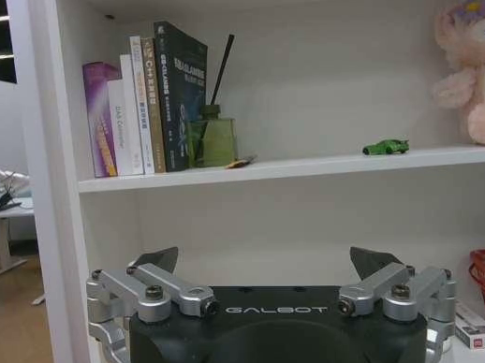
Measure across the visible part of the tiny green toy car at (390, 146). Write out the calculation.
Actual size ≈ 7.6 cm
Opposite edges: (362, 148), (408, 145)
Size in the image = √((408 - 362)² + (148 - 145)²) = 46 px
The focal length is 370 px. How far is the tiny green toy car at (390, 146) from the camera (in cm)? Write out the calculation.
Distance = focal length · actual size / size in the image = 370 · 7.6 / 46 = 61.1 cm
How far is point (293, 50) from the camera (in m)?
0.790
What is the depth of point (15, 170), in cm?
442.6
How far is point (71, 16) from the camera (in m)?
0.627
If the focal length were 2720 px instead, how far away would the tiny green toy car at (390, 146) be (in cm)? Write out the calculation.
Distance = focal length · actual size / size in the image = 2720 · 7.6 / 46 = 449.4 cm
